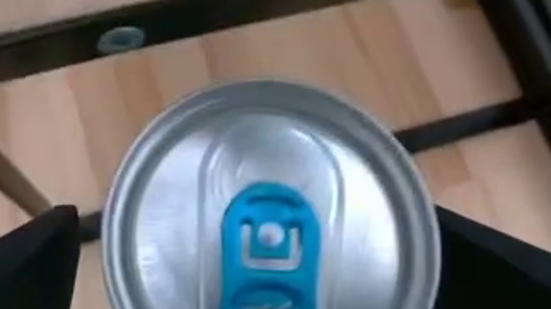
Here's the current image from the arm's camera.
> Give me the range from the camera to the can at (268, 226). Measure in inches. Just the number.
3.3
